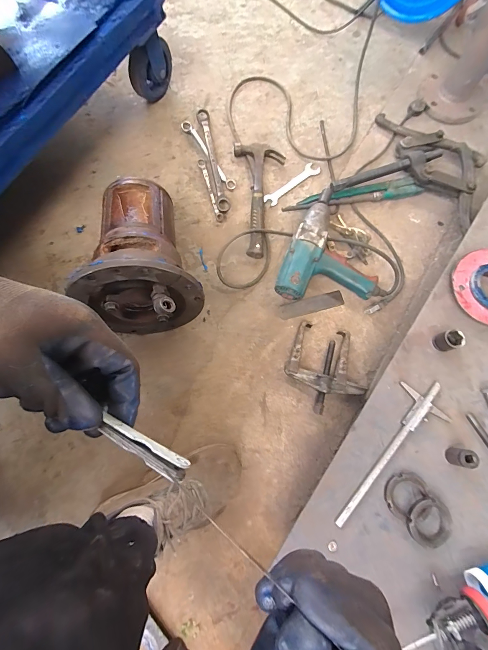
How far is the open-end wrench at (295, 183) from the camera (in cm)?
77.8
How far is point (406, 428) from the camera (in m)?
0.498
